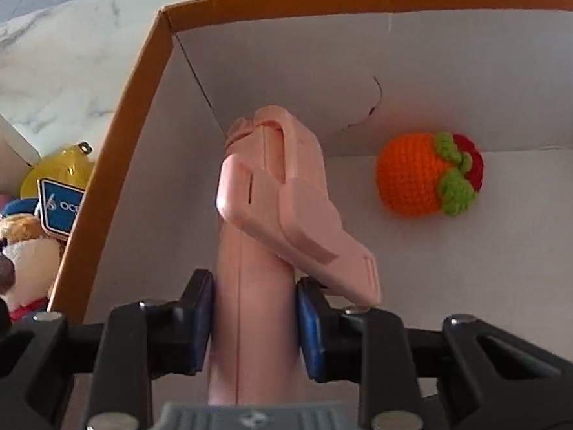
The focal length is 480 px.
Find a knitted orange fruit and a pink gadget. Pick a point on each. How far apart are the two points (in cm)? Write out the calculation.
Knitted orange fruit: pixel (424, 173), depth ≈ 21.5 cm
Pink gadget: pixel (281, 220), depth ≈ 12.0 cm
Gap in the image plane ≈ 7.2 cm
Depth gap = 21.5 - 12.0 = 9.5 cm
Distance = sqrt(gap in the image plane^2 + depth gap^2) = sqrt(7.2^2 + 9.5^2) = 11.9 cm
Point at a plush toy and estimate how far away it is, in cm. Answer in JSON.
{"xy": [19, 266], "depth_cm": 21.6}
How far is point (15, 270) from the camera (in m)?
0.215
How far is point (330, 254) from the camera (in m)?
0.120
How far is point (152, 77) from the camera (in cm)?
20.1
